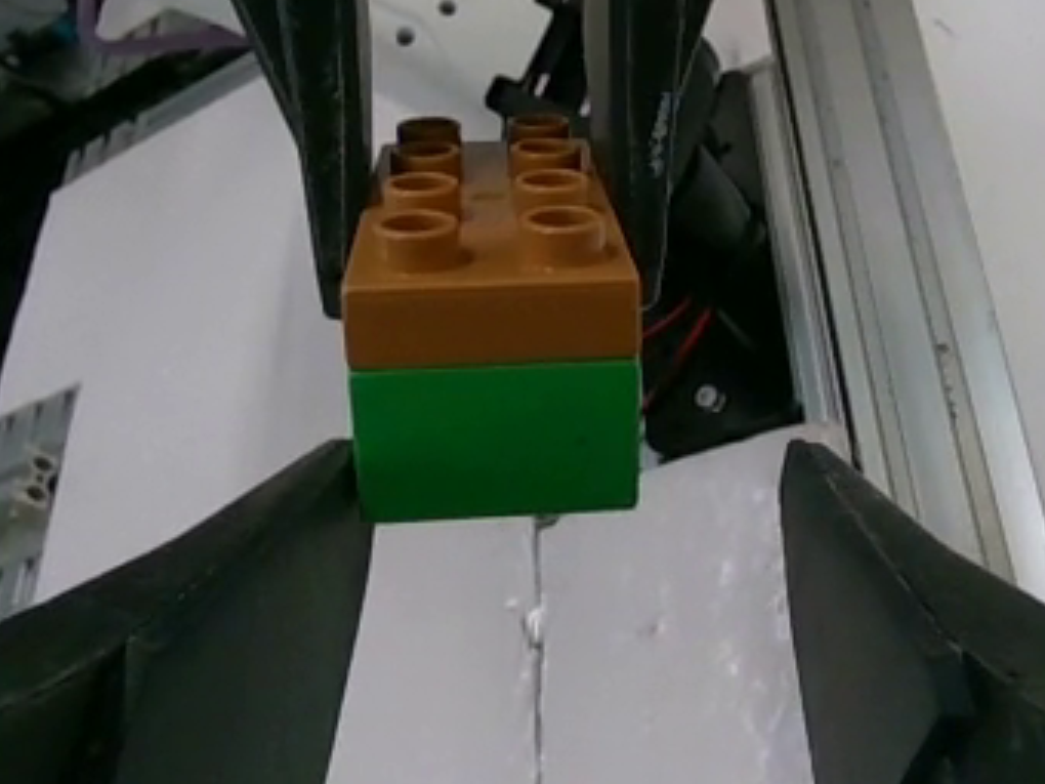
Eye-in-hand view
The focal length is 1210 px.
### Need depth of the green brick seen at (453, 441) from the camera. Measure in inches. No need to be exact.
~5 in

### how far away is the brown lego from the camera in this shot
Measure in inches. No need to be exact.
~5 in

